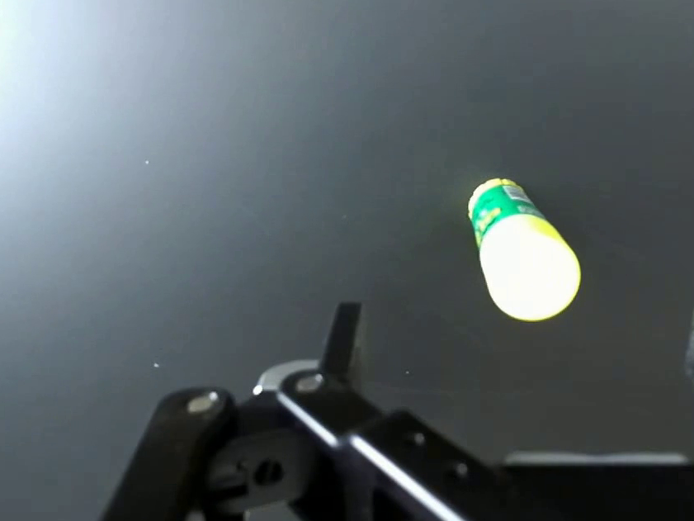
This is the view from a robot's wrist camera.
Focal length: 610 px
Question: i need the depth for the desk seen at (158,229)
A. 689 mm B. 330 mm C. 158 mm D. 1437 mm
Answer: B. 330 mm

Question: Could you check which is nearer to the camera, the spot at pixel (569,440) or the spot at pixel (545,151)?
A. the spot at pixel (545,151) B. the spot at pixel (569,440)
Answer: A. the spot at pixel (545,151)

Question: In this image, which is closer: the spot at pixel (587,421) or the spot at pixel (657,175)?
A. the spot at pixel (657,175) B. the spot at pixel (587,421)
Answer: A. the spot at pixel (657,175)

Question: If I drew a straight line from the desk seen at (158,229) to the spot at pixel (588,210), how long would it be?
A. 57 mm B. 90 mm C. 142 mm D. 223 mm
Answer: D. 223 mm

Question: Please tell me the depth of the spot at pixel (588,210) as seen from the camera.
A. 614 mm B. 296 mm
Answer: B. 296 mm

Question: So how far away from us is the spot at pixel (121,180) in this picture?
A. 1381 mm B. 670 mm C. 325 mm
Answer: C. 325 mm

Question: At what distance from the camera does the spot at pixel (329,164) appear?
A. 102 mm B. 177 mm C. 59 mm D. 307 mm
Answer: D. 307 mm

